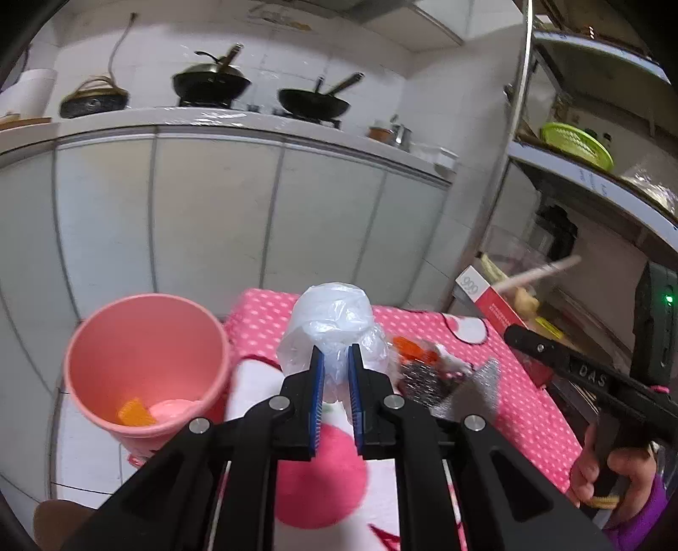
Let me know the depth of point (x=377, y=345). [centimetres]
Around 13.9 cm.
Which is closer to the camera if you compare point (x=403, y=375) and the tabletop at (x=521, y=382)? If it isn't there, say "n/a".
Point (x=403, y=375).
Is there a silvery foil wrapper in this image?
Yes.
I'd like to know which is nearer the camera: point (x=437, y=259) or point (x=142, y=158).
Point (x=142, y=158).
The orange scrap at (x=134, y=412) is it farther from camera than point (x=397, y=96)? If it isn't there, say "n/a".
No.
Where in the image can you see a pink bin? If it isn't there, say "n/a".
(x=144, y=365)
